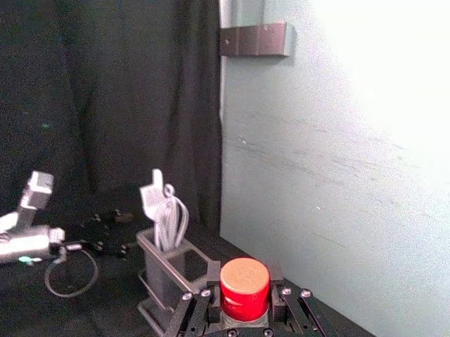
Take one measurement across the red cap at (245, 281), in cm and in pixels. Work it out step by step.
Physical size ~ 2.7 cm
Opposite edges: (245, 258), (245, 321)
Apparent size = 321 - 258 = 63 px
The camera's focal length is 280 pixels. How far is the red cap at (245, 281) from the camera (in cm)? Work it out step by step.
Distance from the camera = focal length * physical size / apparent size = 280 * 2.7 / 63 = 12.0 cm
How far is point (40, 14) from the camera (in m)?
0.697
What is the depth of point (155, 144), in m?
1.013
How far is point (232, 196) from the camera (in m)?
1.118
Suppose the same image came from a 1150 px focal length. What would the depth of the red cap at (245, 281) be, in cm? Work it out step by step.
Distance from the camera = focal length * physical size / apparent size = 1150 * 2.7 / 63 = 49.3 cm
